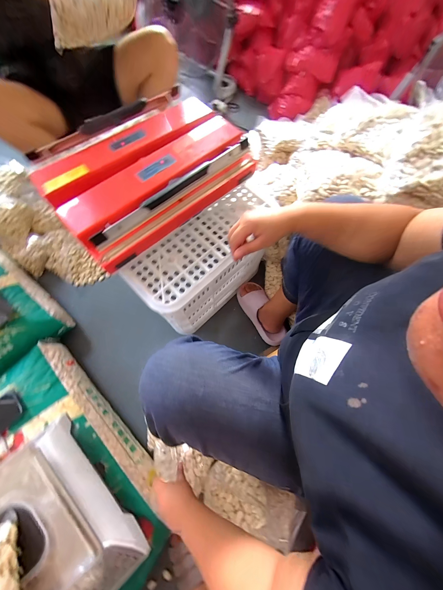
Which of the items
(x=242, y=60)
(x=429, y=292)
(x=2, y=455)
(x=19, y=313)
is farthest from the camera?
(x=242, y=60)

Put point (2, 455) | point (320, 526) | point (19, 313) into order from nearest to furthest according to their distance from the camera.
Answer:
point (320, 526) < point (2, 455) < point (19, 313)

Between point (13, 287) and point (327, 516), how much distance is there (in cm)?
92.9

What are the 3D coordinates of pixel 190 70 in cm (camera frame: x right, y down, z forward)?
(-18.5, -132.7, 121.9)

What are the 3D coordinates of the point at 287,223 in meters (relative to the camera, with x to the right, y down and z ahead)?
(0.105, -0.114, 0.331)

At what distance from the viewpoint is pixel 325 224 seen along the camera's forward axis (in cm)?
33.7

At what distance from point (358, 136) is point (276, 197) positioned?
259mm

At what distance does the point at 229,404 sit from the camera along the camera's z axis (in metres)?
0.29

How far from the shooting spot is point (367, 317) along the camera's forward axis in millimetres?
226

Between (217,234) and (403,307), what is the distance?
399 mm

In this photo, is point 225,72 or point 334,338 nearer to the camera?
point 334,338

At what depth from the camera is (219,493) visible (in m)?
0.52

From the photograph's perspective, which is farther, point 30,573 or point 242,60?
point 242,60

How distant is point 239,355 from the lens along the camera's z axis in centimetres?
37.7

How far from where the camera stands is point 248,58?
3.572 feet

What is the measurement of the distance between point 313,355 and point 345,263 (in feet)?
0.88

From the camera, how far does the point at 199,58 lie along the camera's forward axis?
1.15 metres

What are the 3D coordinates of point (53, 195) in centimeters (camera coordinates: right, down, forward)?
(-34.8, -20.5, 42.7)

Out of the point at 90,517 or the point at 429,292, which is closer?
the point at 429,292

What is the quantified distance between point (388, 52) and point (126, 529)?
2165mm

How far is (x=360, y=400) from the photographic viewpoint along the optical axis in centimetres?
17.5

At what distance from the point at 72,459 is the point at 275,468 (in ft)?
1.43

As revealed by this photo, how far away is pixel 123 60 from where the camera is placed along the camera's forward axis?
70.1 centimetres
